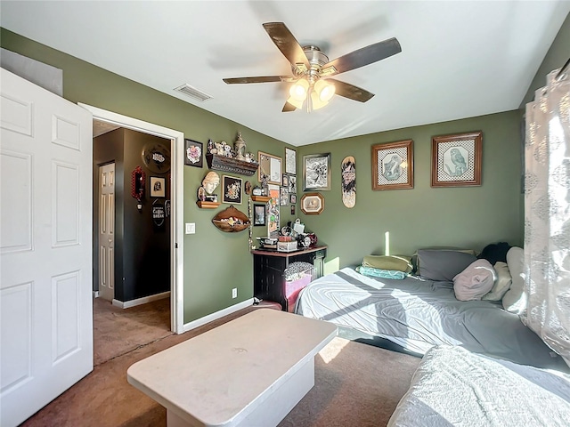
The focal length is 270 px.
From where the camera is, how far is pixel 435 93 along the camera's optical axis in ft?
8.73

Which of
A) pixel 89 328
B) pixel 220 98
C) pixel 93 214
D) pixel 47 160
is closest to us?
pixel 47 160

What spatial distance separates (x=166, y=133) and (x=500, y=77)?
3.12 metres

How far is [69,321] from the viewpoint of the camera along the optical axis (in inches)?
77.3

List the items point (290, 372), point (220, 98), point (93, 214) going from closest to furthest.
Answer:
point (290, 372)
point (220, 98)
point (93, 214)

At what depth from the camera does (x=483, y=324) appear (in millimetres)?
2080

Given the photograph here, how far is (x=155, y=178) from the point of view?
4145 mm

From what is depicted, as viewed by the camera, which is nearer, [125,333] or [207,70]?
[207,70]

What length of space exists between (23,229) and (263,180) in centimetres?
266

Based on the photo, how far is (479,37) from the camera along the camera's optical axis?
1.81m

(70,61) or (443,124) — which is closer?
(70,61)

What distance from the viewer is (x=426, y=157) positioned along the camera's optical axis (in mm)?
3594

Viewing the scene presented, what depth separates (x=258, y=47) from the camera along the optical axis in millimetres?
1941

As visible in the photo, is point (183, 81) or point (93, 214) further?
point (93, 214)

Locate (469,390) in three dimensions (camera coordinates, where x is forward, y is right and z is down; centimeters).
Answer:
(116, 79, 76)

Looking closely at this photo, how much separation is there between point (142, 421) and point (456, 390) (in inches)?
70.0

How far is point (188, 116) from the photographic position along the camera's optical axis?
2.94 m

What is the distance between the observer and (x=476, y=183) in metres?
3.28

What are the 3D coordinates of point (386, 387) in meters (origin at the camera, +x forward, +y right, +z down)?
(2.01, 0.76, 1.29)

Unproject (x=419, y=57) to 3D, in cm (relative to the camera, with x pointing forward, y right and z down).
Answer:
(203, 101, -117)

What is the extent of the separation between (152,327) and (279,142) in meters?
3.06

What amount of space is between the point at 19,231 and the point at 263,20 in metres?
1.98

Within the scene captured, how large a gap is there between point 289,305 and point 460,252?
2138 mm
